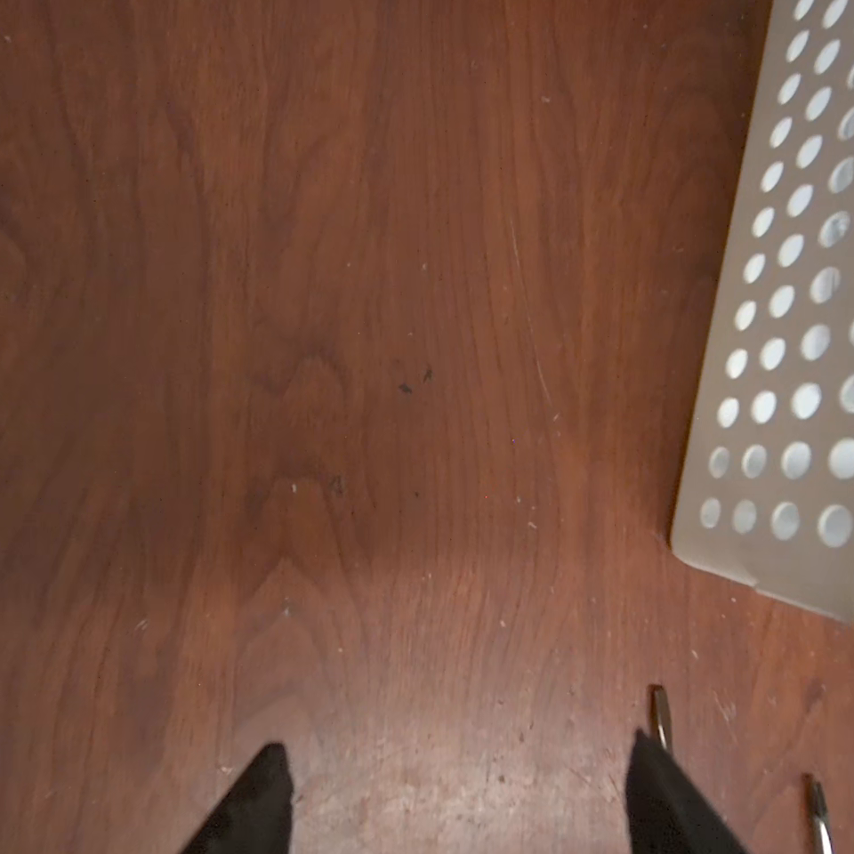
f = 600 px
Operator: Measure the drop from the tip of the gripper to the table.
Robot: 3.5 inches.
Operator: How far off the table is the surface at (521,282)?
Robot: 0.0 inches.
